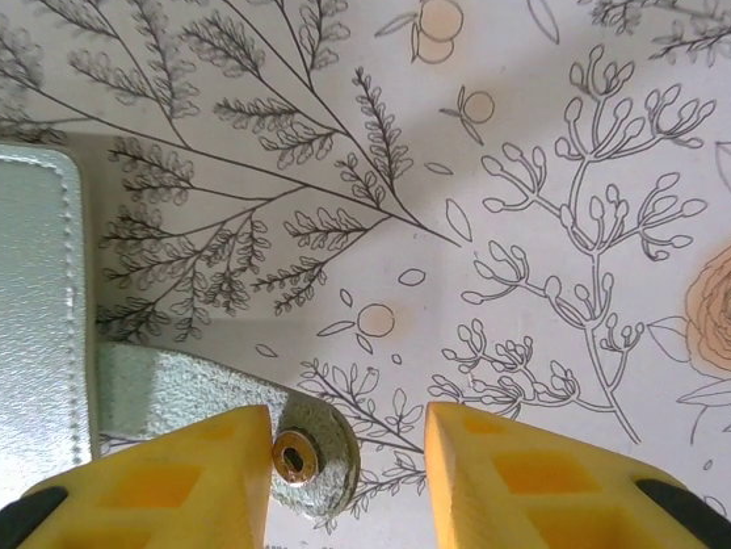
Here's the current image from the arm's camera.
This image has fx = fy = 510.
Query: How far forward must the end effector still travel before its fingertips draw even with the pale green card holder located at x=5, y=359?
Result: 2.6 cm.
Query: Tell me the sideways offset of the pale green card holder located at x=5, y=359 relative to the end effector.
Result: Left by 8.0 cm.
